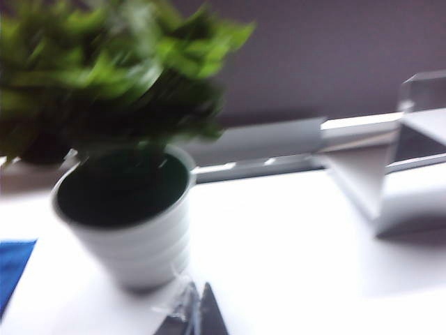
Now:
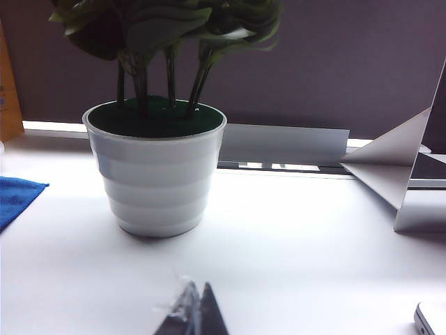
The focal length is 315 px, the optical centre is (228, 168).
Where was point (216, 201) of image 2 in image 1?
[200, 231]
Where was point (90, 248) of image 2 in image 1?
[87, 318]
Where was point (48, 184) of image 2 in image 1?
[36, 240]
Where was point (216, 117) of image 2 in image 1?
[182, 169]
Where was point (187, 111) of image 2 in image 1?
[152, 171]
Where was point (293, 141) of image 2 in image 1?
[269, 137]
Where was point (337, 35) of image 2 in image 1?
[301, 21]
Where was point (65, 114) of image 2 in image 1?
hidden
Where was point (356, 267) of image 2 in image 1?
[336, 294]
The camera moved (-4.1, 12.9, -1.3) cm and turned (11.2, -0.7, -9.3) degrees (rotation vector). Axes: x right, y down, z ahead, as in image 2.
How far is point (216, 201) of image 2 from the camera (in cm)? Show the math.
Match in image 1: (200, 231)
Lens distortion: small
With the camera's turn undone = (200, 231) rotated by (-11.2, 0.7, 9.3) degrees = (187, 293)
Disparity in y = 293 - 201 = 92 px
Pixels from centre = 293 - 168 = 125 px
Depth = (focal length * move down - pixels from centre * move ahead) / disparity = (315 * 12.9 - 125 * (-1.3)) / 92 = (4063.5 - (-162.5)) / 92 = 4226 / 92 = 45.9 cm
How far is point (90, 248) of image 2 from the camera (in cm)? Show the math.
Match in image 1: (87, 318)
Lens distortion: small
With the camera's turn undone = (87, 318) rotated by (-11.2, 0.7, 9.3) degrees = (46, 372)
Disparity in y = 372 - 248 = 124 px
Pixels from centre = 372 - 168 = 204 px
Depth = (focal length * move down - pixels from centre * move ahead) / disparity = (315 * 12.9 - 204 * (-1.3)) / 124 = (4063.5 - (-265.2)) / 124 = 4328.7 / 124 = 34.9 cm
